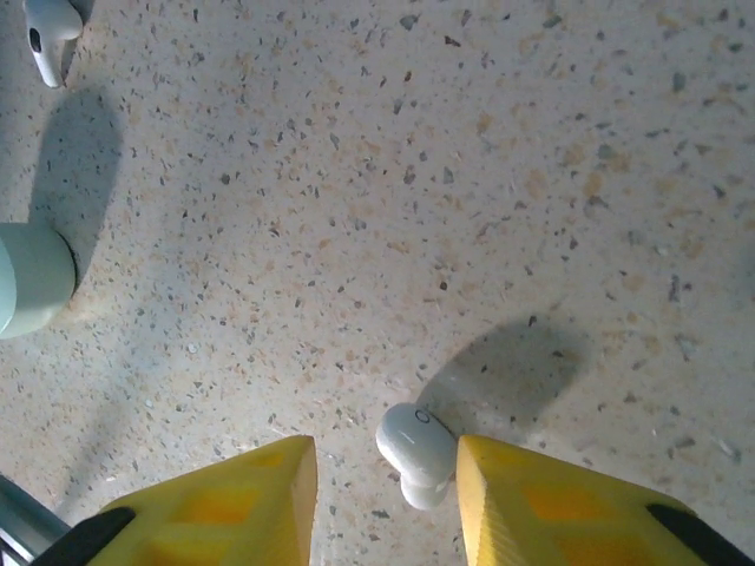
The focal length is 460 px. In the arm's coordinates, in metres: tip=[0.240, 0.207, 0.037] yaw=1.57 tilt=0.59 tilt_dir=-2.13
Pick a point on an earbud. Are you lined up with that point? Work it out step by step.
Earbud: pixel (413, 439)
Where the gripper would land: (425, 421)
Error right in the picture ≈ -0.002 m
Error up in the picture ≈ -0.004 m
Picture right, in the arm's axes = (cos(yaw), sin(yaw)) = (cos(1.57), sin(1.57)) = (0.001, 1.000)
Picture up, in the arm's axes = (-sin(yaw), cos(yaw)) = (-1.000, 0.001)
Move = error right × picture right + error up × picture up = -0.002 × (0.001, 1.000) + (-0.004) × (-1.000, 0.001) = (0.004, -0.002) m
New position = tip + move = (0.240, 0.207) + (0.004, -0.002) = (0.244, 0.205) m
Distance to move = √(0.004² + (-0.002)²) = 0.004 m
Lined up (within 0.02 m)? 0.004 < 0.02, so yes
